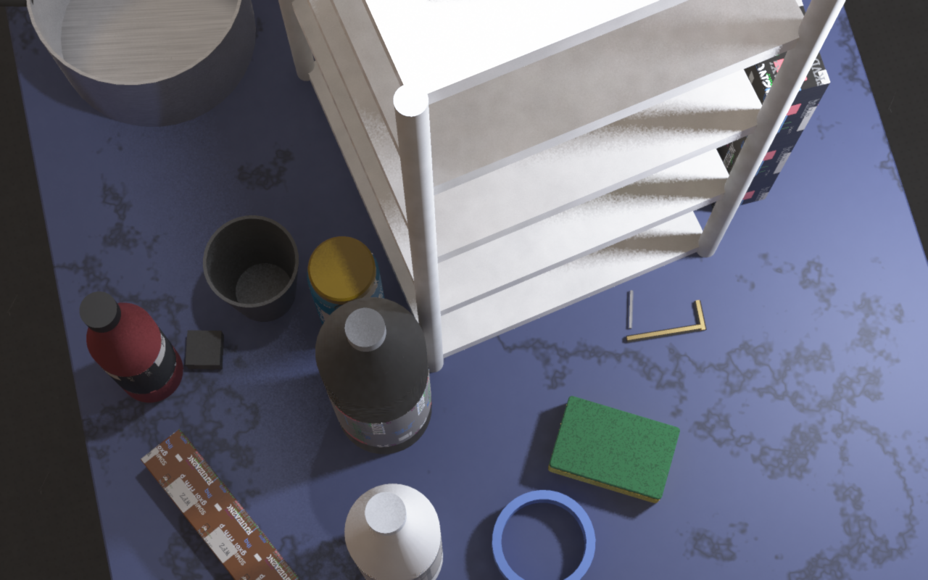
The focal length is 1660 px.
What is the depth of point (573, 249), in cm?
138.9
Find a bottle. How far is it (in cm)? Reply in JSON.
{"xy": [376, 373], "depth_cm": 127.2}
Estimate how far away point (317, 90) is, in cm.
159.8
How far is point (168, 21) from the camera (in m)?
1.632
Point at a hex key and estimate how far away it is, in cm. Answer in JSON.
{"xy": [673, 330], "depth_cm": 154.8}
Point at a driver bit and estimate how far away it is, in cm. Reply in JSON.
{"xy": [630, 309], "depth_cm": 155.6}
